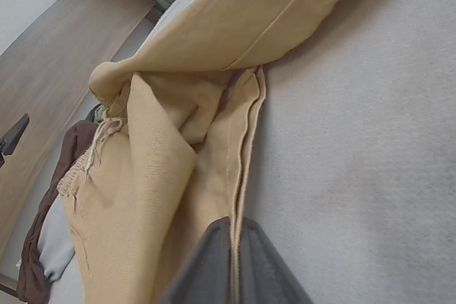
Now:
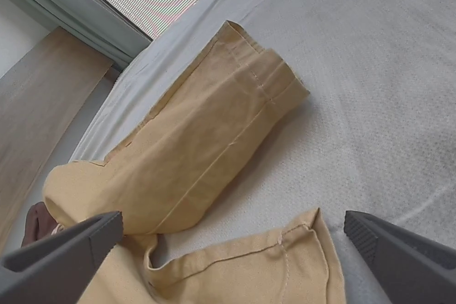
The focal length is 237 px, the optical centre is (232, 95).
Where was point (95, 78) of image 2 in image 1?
[137, 16]
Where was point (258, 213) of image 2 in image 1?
[409, 1]
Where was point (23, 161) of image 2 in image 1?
[61, 93]
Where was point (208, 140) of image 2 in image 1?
out of view
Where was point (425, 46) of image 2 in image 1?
out of view
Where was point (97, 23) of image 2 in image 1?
out of view
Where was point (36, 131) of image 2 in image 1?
[76, 65]
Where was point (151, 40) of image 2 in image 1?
out of view
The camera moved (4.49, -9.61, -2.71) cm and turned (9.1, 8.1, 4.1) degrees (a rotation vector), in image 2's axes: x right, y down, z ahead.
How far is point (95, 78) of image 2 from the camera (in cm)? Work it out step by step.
In image 1: (137, 16)
Lens distortion: too large to triangulate
Depth by eye: about 116.4 cm
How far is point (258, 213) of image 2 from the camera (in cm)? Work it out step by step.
In image 1: (409, 1)
Lens distortion: too large to triangulate
Depth by eye: about 12.4 cm
